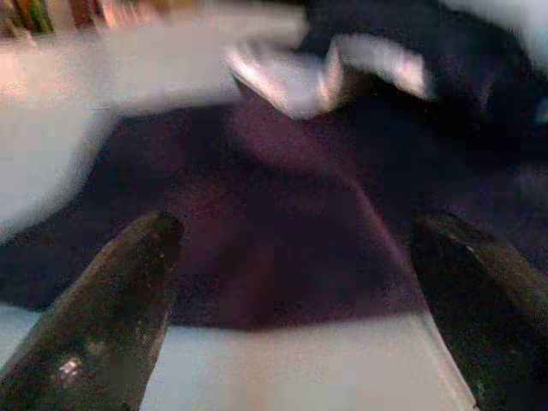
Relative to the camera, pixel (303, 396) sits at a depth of 11.4 cm.
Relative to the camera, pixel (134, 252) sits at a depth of 7.2 cm.
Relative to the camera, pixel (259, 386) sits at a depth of 11.5 cm.
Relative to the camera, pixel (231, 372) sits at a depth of 11.8 cm.
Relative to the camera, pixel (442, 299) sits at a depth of 8.3 cm.
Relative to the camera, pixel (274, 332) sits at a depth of 13.1 cm.
